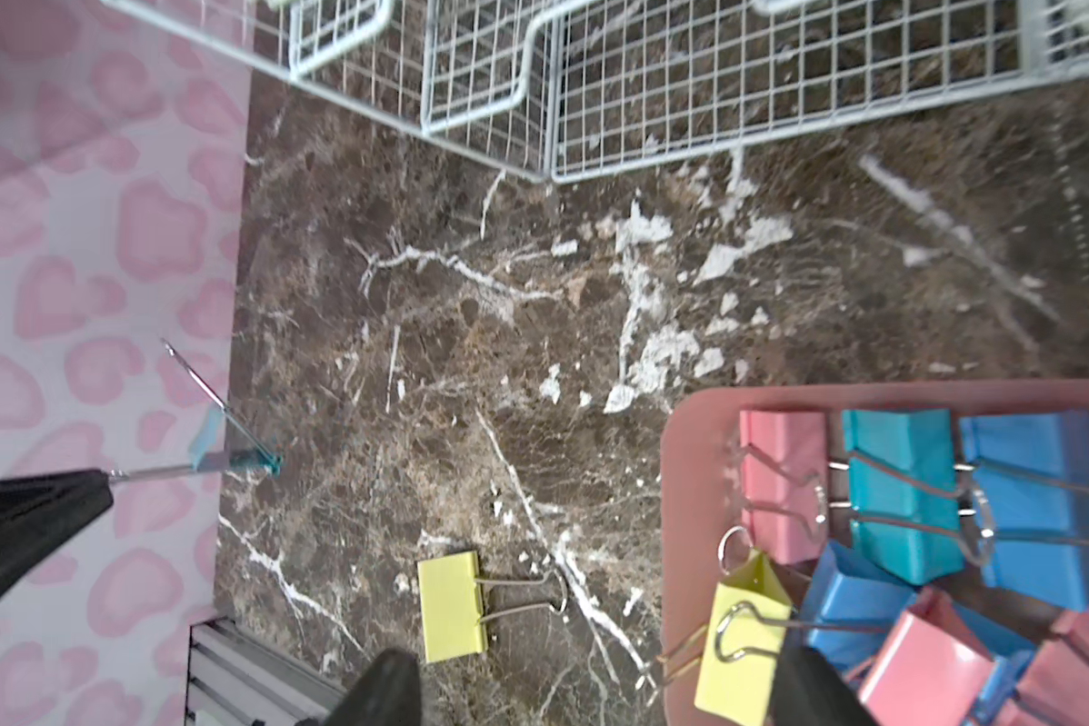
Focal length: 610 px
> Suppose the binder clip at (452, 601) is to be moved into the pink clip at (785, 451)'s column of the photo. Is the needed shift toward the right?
Yes.
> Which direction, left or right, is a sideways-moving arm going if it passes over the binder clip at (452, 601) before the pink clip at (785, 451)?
Right.
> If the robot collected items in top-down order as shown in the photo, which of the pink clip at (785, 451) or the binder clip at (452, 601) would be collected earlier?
The pink clip.
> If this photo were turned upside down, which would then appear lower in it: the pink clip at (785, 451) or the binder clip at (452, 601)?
The pink clip.
